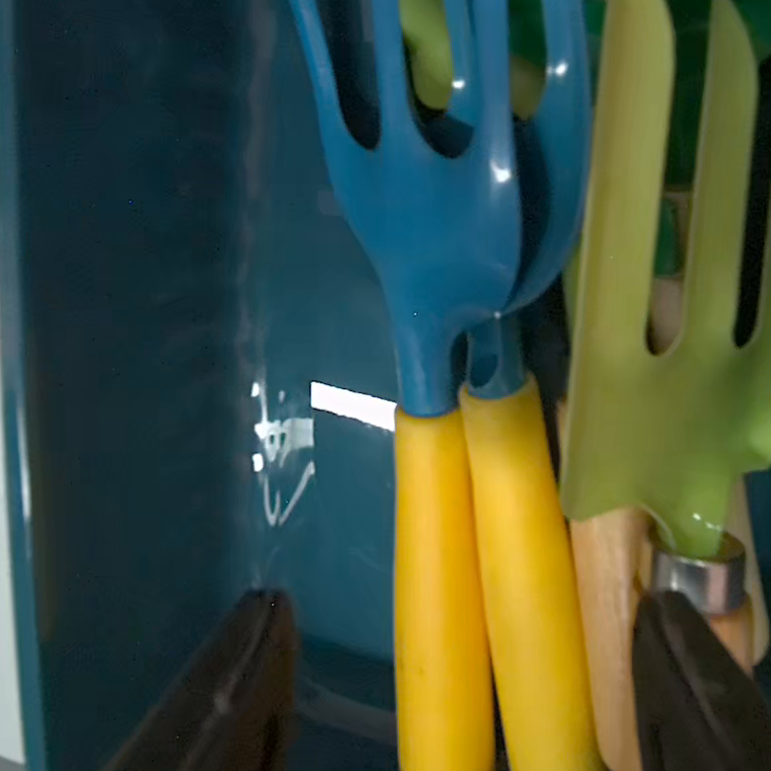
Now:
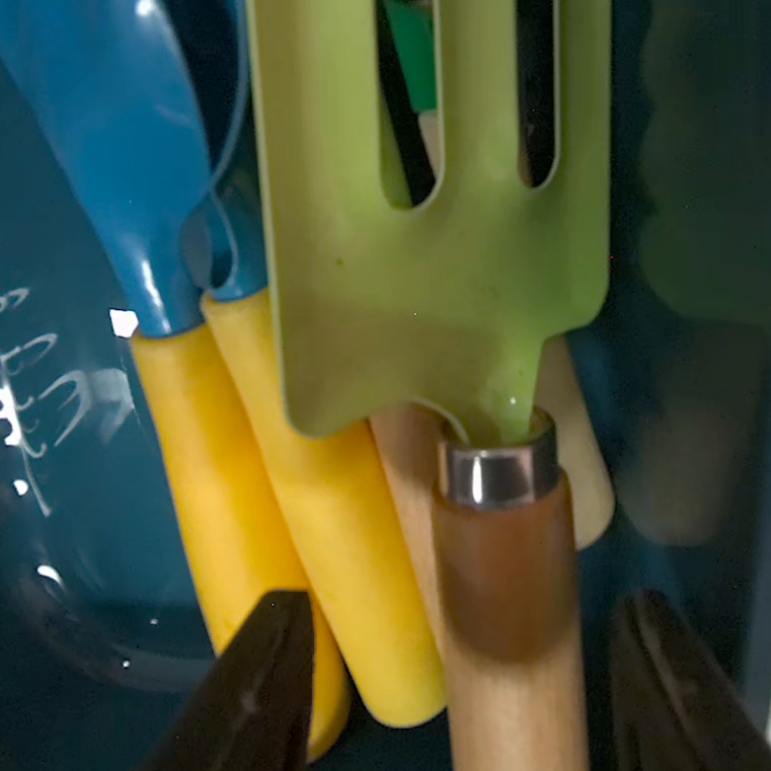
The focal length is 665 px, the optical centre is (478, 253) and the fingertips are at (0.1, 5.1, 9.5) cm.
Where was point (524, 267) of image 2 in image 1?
[724, 411]
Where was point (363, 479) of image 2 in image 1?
[558, 567]
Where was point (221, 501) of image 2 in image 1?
[437, 561]
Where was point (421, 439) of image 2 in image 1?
[624, 542]
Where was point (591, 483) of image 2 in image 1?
[758, 610]
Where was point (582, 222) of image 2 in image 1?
[769, 381]
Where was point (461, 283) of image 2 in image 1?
[680, 416]
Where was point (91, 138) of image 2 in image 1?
[414, 266]
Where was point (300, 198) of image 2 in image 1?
[592, 334]
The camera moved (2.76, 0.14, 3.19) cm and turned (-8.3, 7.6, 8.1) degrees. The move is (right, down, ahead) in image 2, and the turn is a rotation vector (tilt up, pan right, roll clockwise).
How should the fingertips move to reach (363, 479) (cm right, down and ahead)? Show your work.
Match in image 1: (558, 567)
Lens distortion: small
Corrected for the turn = (558, 567) rotated by (8.3, -7.6, -8.1) degrees = (502, 446)
Shift in x = 502 - 363 = 139 px
Pixels from centre = 502 - 478 = 24 px
Depth = (focal length × move right - pixels from centre × move ahead) / shift = (665 × 2.76 - 24 × 3.19) / 139 = (1835.4 - 76.56) / 139 = 1758.84 / 139 = 12.7 cm
Right of the camera ≈ -2.2 cm
Down from the camera ≈ 4.0 cm
Offset = (right, down, depth) - fingertips = (-2.2, 4.0, 12.7) - (0.1, 5.1, 9.5) = (-2.3, -1.1, 3.2) cm
Is that point where the fingertips would close? no
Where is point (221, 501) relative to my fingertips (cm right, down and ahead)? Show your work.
Match in image 1: (437, 561)
Lens distortion: small
Corrected for the turn = (437, 561) rotated by (8.3, -7.6, -8.1) degrees = (388, 462)
Shift in x = 388 - 221 = 167 px
Pixels from centre = 388 - 478 = -90 px
Depth = (focal length × move right - pixels from centre × move ahead) / shift = (665 × 2.76 - (-90) × 3.19) / 167 = (1835.4 - (-287.1)) / 167 = 2122.5 / 167 = 12.7 cm
Right of the camera ≈ -4.9 cm
Down from the camera ≈ 4.5 cm
Offset = (right, down, depth) - fingertips = (-4.9, 4.5, 12.7) - (0.1, 5.1, 9.5) = (-5.0, -0.6, 3.2) cm
Is that point where the fingertips would close? no
